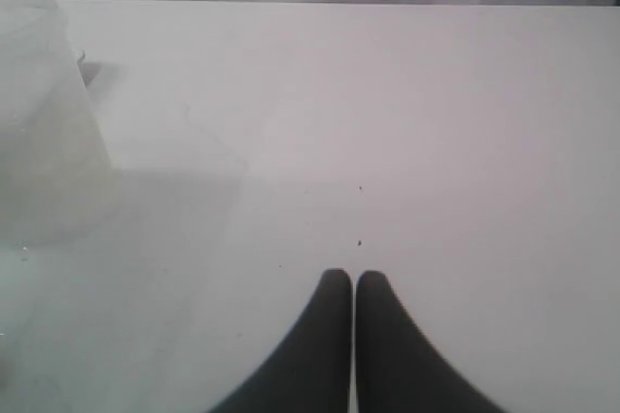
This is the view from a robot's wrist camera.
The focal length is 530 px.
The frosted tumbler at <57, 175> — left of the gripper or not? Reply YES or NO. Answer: YES
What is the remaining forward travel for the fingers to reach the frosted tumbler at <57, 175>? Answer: Around 20.2 cm forward.
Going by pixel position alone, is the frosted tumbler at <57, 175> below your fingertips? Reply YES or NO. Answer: NO.
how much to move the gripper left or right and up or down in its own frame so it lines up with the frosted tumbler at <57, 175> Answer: It's 17.0 cm left and 3.5 cm down in the gripper's frame.
